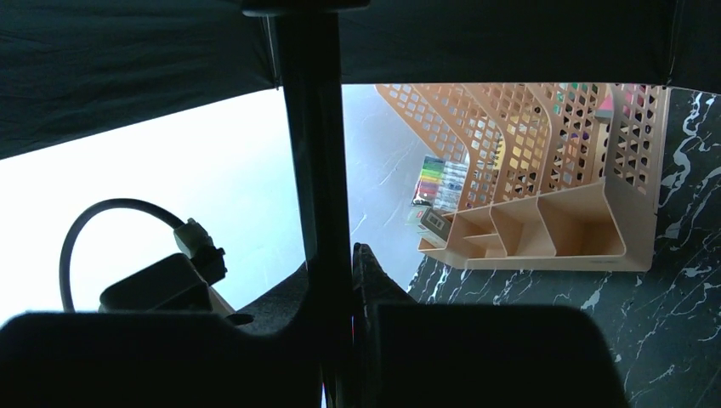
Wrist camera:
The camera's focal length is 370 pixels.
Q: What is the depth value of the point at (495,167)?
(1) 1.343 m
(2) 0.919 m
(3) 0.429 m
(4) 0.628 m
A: 4
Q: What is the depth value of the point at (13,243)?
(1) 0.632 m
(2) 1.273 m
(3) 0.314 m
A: 1
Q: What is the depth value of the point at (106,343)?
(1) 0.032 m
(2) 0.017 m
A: 1
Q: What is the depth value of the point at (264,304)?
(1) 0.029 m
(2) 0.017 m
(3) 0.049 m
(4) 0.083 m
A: 4
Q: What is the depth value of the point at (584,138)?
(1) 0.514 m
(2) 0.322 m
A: 1
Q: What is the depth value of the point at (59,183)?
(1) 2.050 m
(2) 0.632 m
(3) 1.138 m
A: 2
